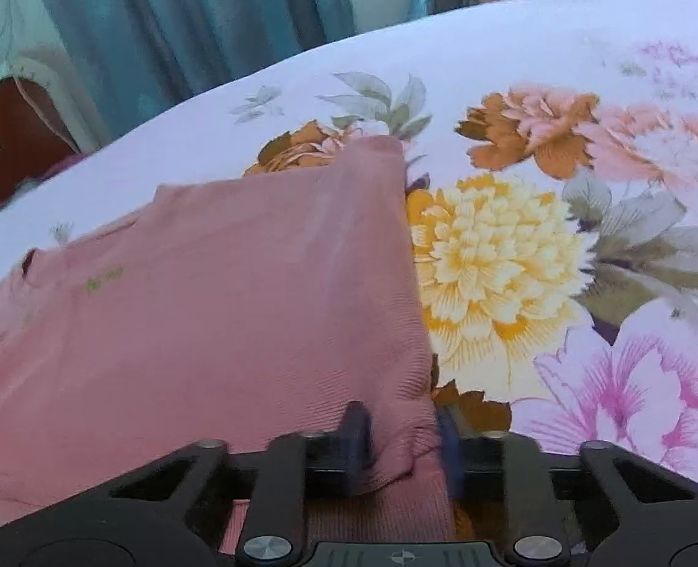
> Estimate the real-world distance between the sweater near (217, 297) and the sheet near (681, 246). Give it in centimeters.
22.5 centimeters
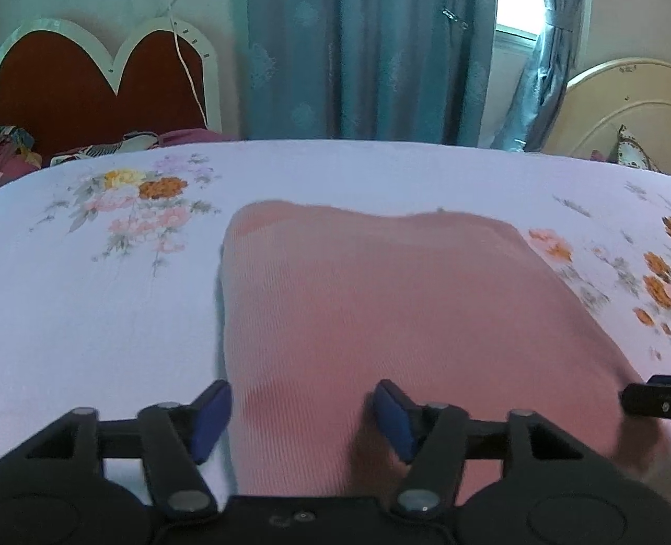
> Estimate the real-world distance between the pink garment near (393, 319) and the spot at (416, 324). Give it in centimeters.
1.3 centimeters
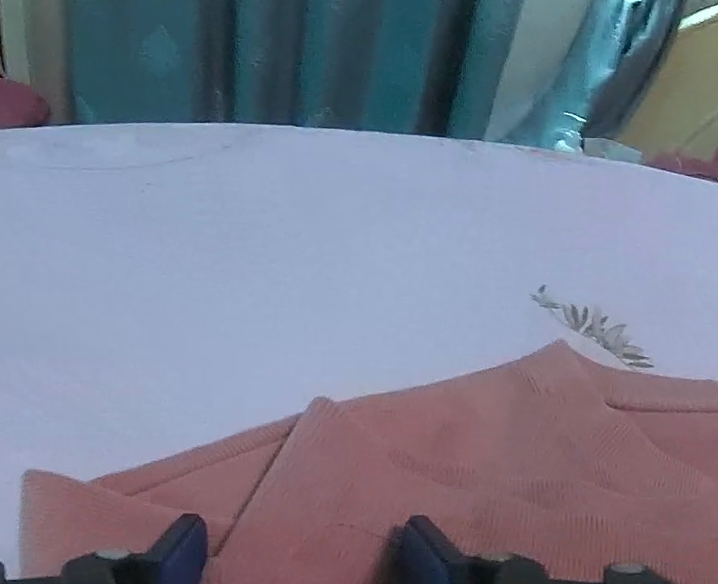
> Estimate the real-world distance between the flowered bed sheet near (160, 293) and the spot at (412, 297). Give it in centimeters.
10.7 centimeters
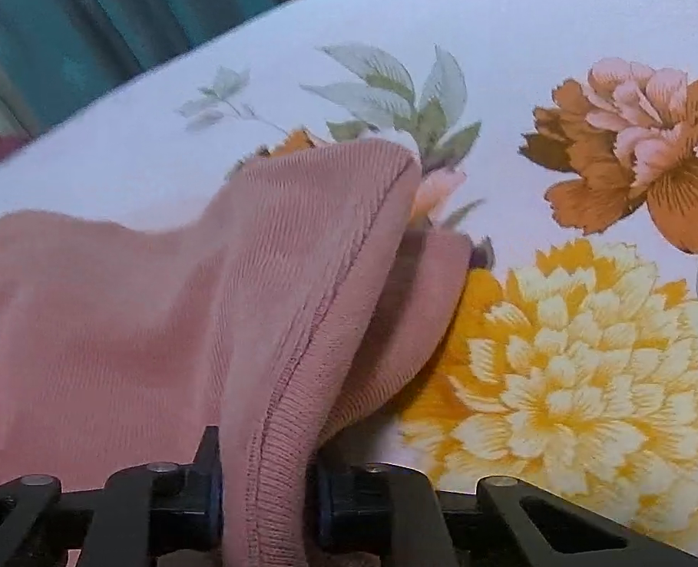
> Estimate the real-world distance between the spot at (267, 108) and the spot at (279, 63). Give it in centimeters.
4.6 centimeters
